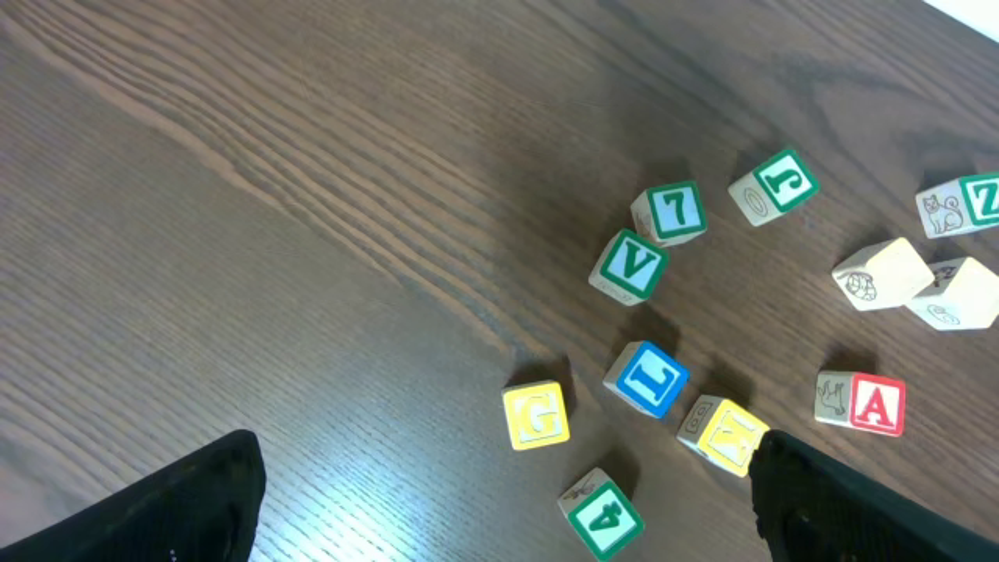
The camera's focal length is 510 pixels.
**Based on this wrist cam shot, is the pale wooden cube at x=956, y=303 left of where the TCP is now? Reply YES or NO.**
NO

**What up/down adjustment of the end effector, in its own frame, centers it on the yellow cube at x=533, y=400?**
10 cm down

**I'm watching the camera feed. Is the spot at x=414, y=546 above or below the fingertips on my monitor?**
below

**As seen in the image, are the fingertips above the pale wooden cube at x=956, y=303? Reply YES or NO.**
NO

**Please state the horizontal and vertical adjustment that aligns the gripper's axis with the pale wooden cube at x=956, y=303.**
25 cm right and 6 cm down

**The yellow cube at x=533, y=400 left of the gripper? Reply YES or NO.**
NO

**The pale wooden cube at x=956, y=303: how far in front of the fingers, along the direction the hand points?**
about 18 cm

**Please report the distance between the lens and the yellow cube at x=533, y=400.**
about 26 cm

